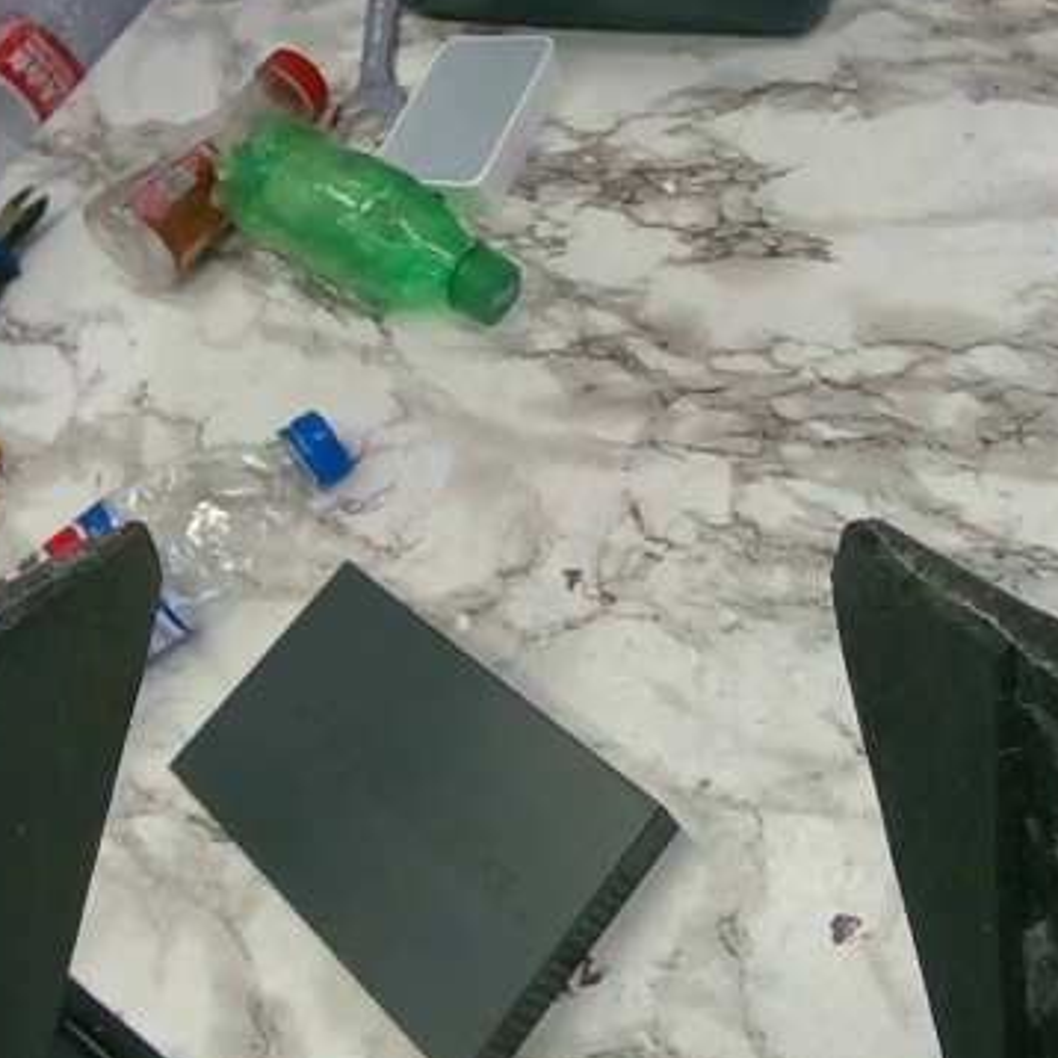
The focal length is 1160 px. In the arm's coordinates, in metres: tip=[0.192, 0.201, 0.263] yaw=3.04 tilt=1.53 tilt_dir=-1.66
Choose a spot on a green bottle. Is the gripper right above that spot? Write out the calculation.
Green bottle: pixel (326, 202)
Spot straight below the gripper: (809, 964)
Offset right in the picture ≈ -0.158 m
Offset up in the picture ≈ 0.319 m
Picture right, in the arm's axes = (cos(yaw), sin(yaw)) = (cos(3.04), sin(3.04)) = (-0.995, 0.101)
Picture up, in the arm's axes = (-sin(yaw), cos(yaw)) = (-0.101, -0.995)
Move = offset right * picture right + offset up * picture up = -0.158 * (-0.995, 0.101) + 0.319 * (-0.101, -0.995) = (0.125, -0.333) m
New position = tip + move = (0.192, 0.201) + (0.125, -0.333) = (0.317, -0.132) m
Length of the move = sqrt(0.125^2 + (-0.333)^2) = 0.356 m
Lined up (within 0.02 m)? 0.356 >= 0.02, so no
